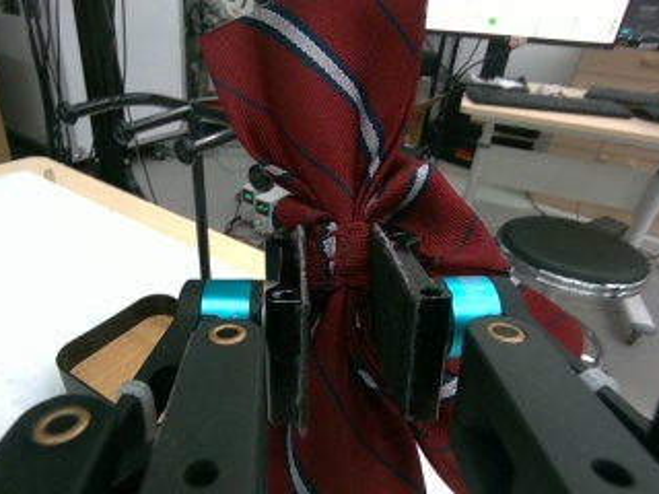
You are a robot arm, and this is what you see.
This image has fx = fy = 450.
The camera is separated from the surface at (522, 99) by 1302 mm.
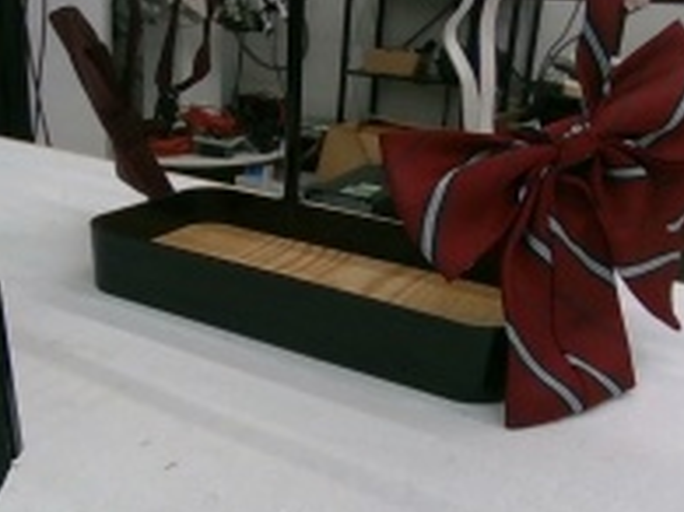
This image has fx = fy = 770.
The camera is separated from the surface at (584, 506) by 219 mm.
